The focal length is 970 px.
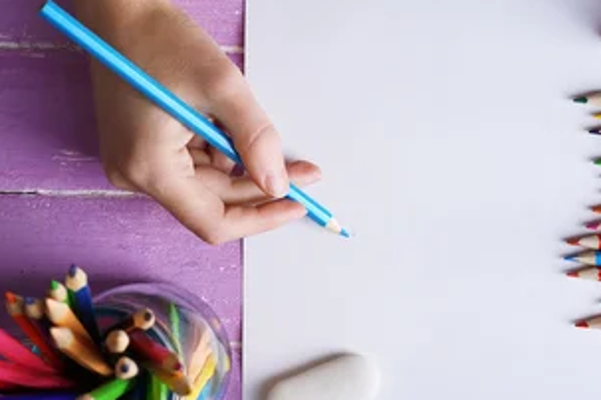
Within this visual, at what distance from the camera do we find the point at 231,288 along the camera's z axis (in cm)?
66

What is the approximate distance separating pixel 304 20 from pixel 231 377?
0.24 meters

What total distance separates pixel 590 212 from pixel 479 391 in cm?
14

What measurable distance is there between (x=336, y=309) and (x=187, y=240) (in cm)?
11

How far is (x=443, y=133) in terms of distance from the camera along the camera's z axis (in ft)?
2.08

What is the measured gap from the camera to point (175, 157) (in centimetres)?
59

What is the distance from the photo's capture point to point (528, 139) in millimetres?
628

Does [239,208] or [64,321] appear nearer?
[64,321]

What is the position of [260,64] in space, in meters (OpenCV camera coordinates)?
(-0.03, -0.09, 0.65)

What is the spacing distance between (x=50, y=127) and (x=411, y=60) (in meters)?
0.25

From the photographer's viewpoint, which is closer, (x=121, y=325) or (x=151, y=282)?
(x=121, y=325)

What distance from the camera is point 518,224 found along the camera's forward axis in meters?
0.63

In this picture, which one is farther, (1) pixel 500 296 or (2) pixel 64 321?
(1) pixel 500 296

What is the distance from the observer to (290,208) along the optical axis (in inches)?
24.3

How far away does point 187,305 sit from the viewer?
0.64 metres

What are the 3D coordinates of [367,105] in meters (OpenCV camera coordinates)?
(0.04, -0.06, 0.64)

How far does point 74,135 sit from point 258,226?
15cm

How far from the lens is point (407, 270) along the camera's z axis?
639 millimetres

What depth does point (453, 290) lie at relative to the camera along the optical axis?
2.09ft

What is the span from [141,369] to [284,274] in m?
0.16

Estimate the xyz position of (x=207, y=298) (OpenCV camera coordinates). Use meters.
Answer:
(-0.06, 0.07, 0.66)
